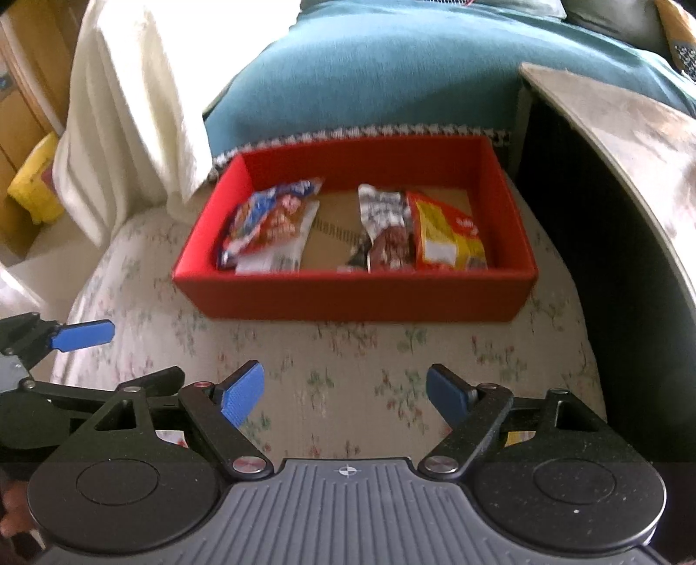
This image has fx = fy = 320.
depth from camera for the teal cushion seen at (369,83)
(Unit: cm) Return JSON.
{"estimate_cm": 27.9}
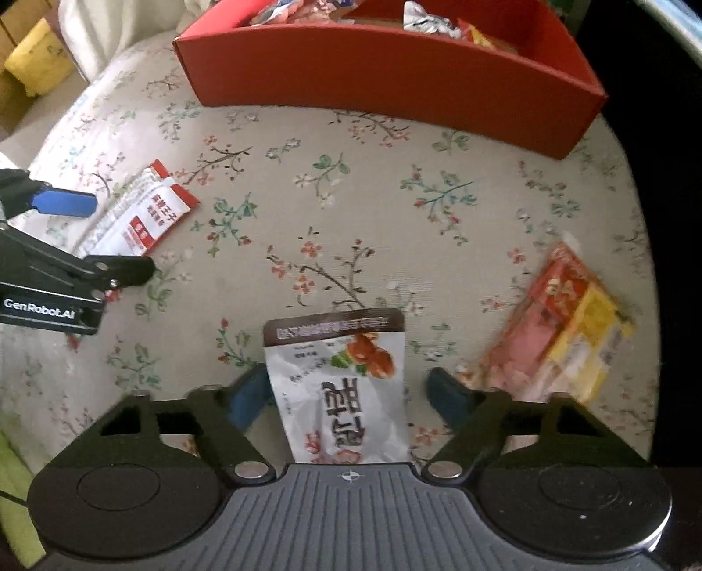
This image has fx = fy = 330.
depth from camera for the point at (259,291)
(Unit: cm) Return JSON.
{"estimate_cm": 17.0}
